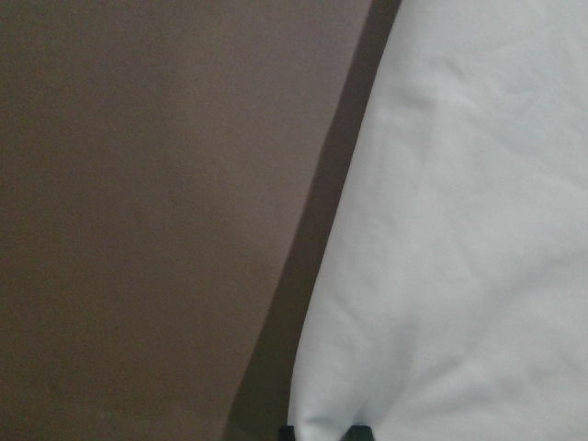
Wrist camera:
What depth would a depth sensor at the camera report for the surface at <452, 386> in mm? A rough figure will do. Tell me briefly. The camera is 165 millimetres from the surface at <452, 386>.
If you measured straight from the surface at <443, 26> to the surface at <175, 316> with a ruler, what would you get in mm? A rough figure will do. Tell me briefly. Straight line: 154 millimetres.
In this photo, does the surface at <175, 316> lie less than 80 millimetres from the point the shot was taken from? No.
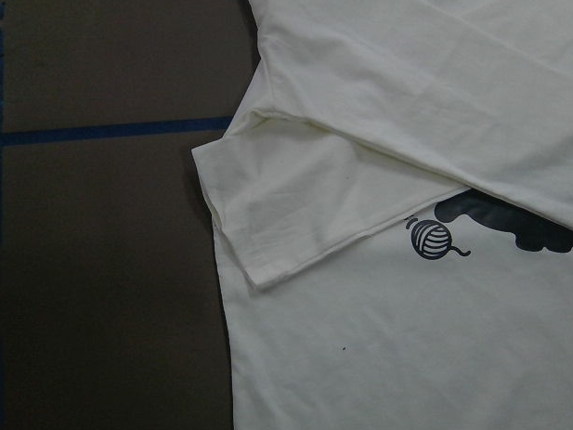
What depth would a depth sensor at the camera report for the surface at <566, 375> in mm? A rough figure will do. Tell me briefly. The camera is 307 millimetres from the surface at <566, 375>.
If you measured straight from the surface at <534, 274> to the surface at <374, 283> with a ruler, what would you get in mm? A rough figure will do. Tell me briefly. Straight line: 123 millimetres.
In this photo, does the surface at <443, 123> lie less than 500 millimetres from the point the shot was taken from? Yes.
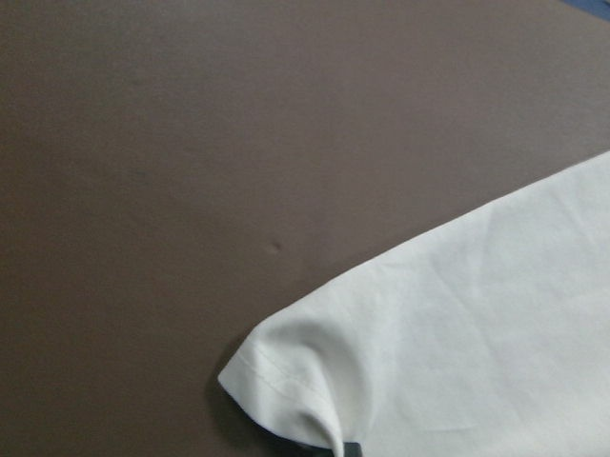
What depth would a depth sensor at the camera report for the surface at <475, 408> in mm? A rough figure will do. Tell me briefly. The camera is 164 millimetres from the surface at <475, 408>.
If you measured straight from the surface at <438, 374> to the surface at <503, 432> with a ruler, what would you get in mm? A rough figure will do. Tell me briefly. Straight line: 31 millimetres.
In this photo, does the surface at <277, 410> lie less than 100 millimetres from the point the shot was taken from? No.
